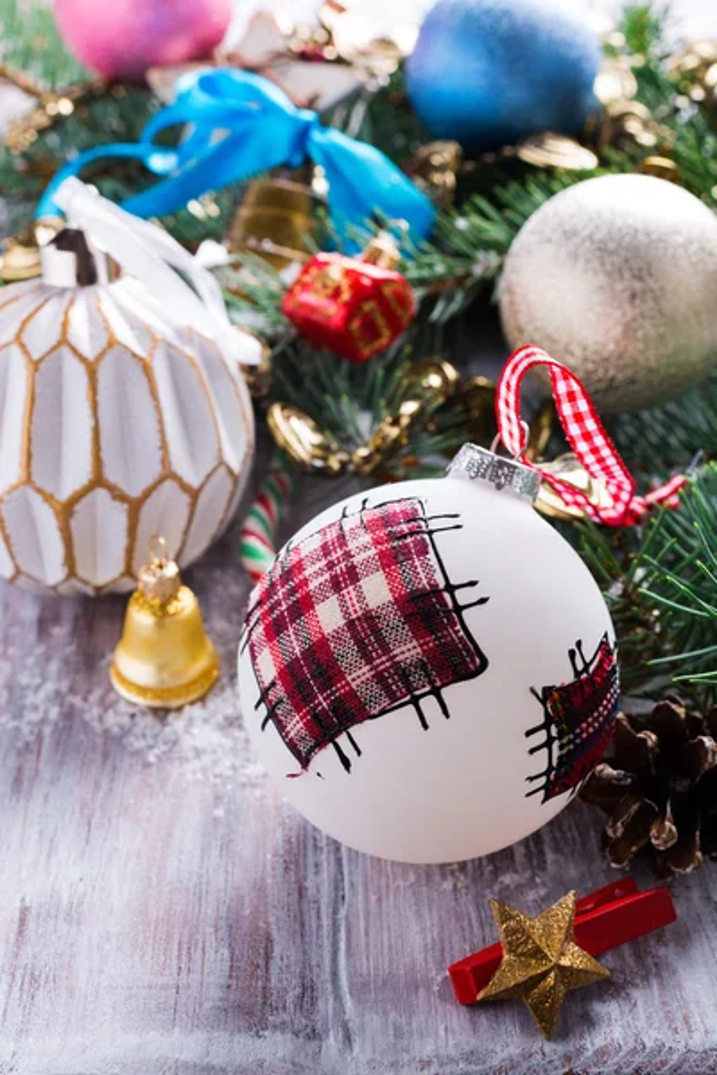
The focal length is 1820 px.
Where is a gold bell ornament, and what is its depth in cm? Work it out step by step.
Pixel: (164, 640)
Endpoints: (160, 538), (165, 708)
Apparent size = sqrt((165 - 160)**2 + (708 - 538)**2) = 170 px
Actual size ~ 4.0 cm
Distance from the camera = focal length * actual size / apparent size = 1820 * 4.0 / 170 = 42.8 cm
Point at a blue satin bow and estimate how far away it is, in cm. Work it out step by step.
Pixel: (251, 147)
Endpoints: (69, 162), (423, 194)
Apparent size = sqrt((423 - 69)**2 + (194 - 162)**2) = 355 px
Actual size ~ 9.7 cm
Distance from the camera = focal length * actual size / apparent size = 1820 * 9.7 / 355 = 49.7 cm
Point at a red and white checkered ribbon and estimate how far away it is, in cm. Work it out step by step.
Pixel: (579, 443)
Endpoints: (506, 362), (644, 515)
Apparent size = sqrt((644 - 506)**2 + (515 - 362)**2) = 206 px
Actual size ~ 4.3 cm
Distance from the camera = focal length * actual size / apparent size = 1820 * 4.3 / 206 = 38.0 cm
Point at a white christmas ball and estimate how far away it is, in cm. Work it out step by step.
Pixel: (429, 672)
Endpoints: (429, 482), (429, 859)
Apparent size = 859 - 482 = 377 px
Actual size ~ 7.5 cm
Distance from the camera = focal length * actual size / apparent size = 1820 * 7.5 / 377 = 36.2 cm
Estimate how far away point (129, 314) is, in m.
0.429
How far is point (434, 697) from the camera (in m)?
0.357
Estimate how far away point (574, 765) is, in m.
0.370
